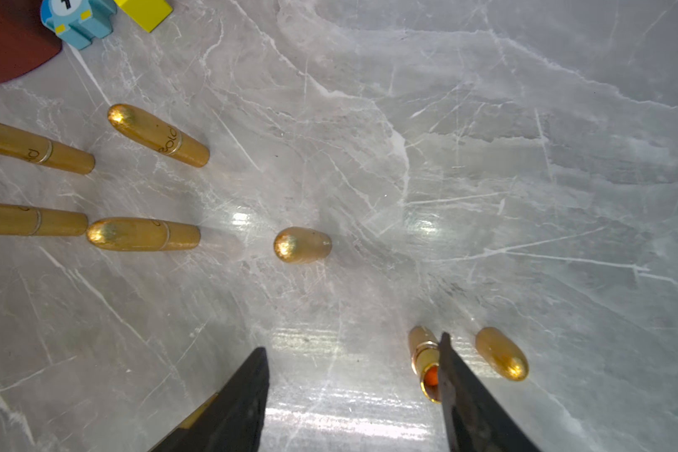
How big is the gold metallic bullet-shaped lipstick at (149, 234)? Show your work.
Real span: about 6.9 cm
Endpoints: (86, 234), (199, 234)
Apparent span = 199 - 86 = 113 px
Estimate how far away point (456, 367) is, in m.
0.087
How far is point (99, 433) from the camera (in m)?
0.203
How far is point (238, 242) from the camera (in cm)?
21.3
